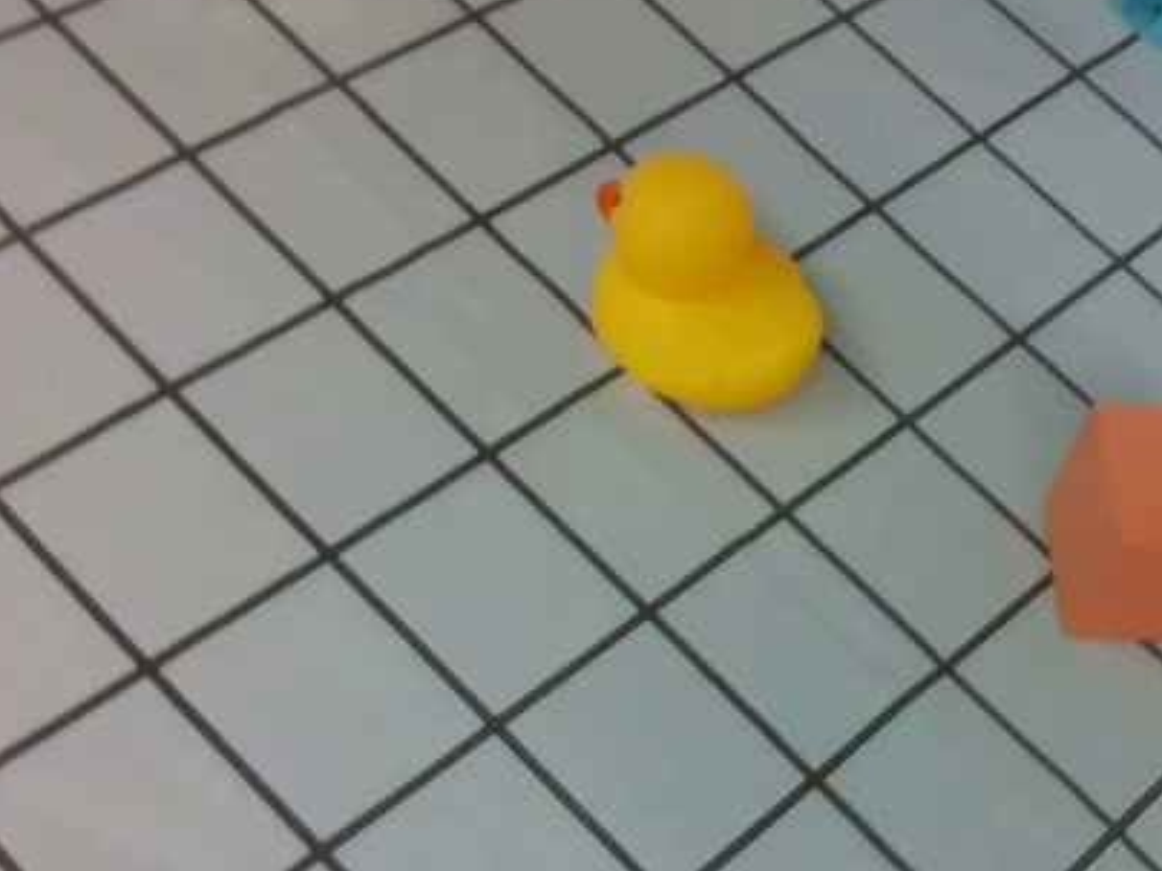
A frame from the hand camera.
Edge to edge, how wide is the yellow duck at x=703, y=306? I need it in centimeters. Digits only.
4
